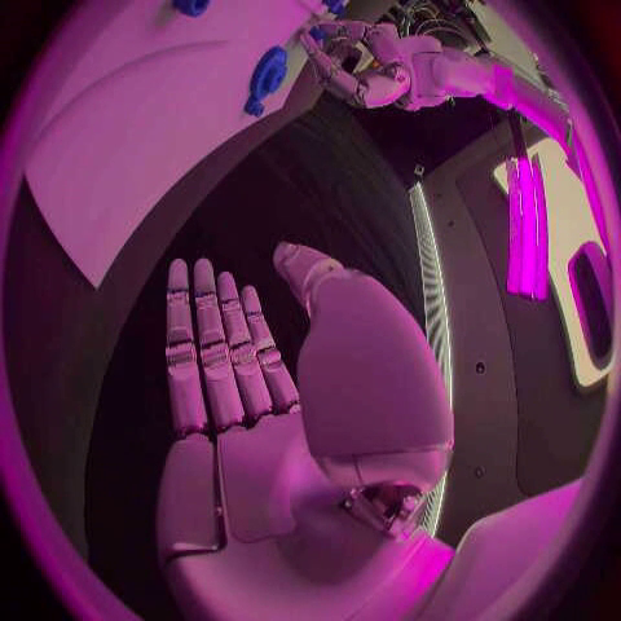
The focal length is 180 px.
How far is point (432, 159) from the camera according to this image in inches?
75.46

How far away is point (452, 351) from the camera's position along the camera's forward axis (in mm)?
1240

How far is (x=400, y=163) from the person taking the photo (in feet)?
7.234

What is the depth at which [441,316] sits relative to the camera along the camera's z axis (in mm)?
1430

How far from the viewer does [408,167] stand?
2.196m

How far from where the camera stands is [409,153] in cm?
201.7

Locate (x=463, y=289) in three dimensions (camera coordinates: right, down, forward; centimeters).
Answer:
(155.2, -16.1, 130.7)

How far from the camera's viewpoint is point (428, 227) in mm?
1920

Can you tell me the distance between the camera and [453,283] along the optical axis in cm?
142.3

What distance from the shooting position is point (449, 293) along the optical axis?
1441 mm
